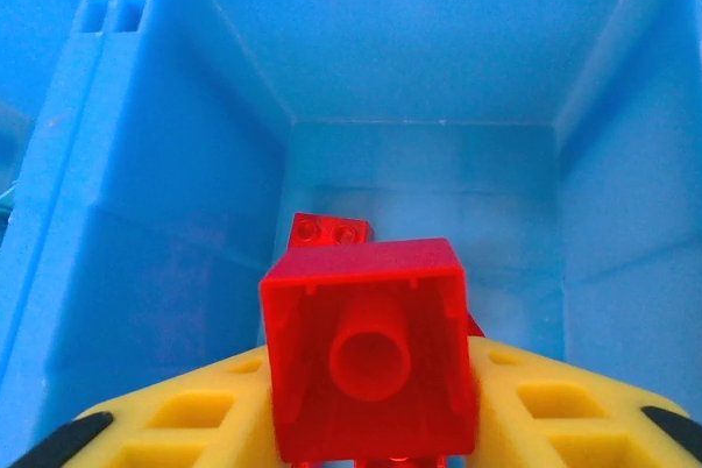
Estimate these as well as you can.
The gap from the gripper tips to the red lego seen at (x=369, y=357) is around 0.019 m.
